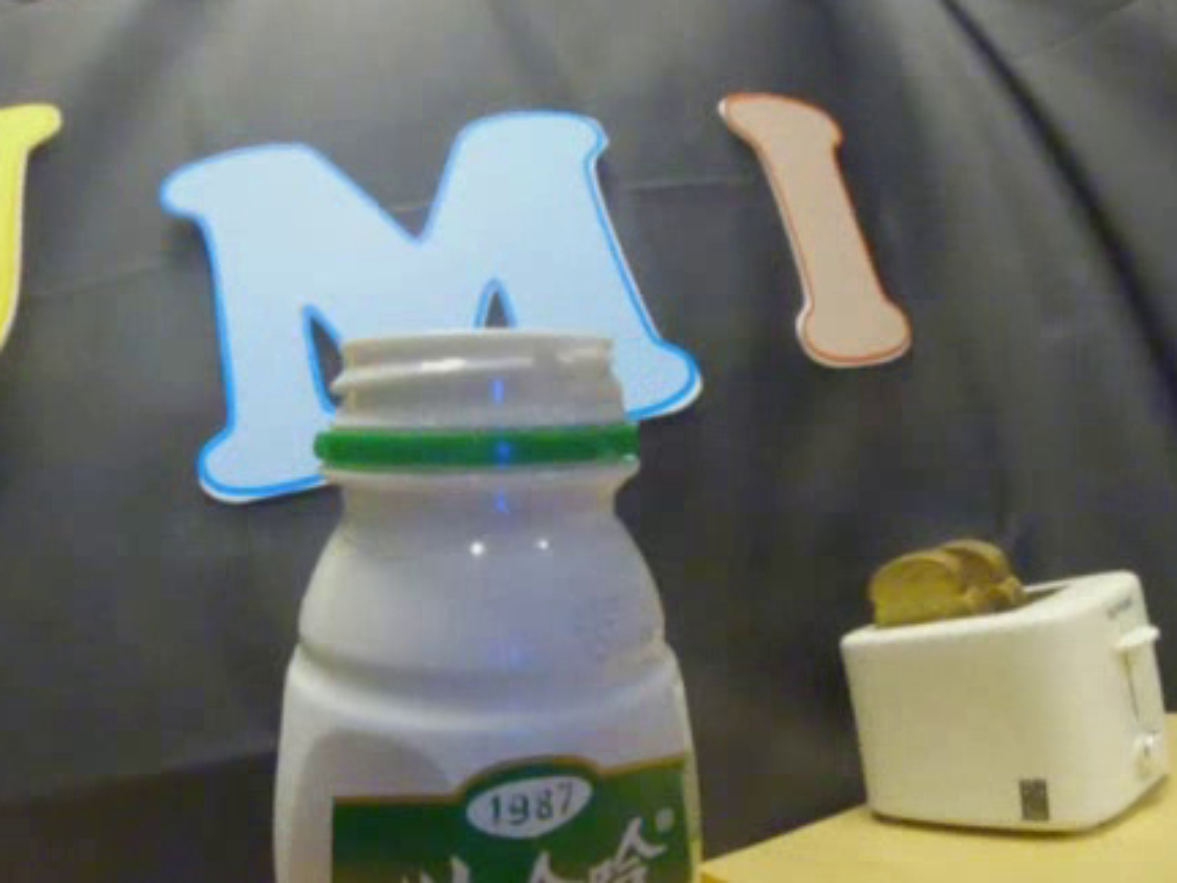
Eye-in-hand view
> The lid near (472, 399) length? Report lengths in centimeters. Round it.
3cm
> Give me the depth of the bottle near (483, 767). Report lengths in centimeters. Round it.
9cm
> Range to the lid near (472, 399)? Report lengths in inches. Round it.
4in
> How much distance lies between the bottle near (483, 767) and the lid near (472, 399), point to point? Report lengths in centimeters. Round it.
4cm
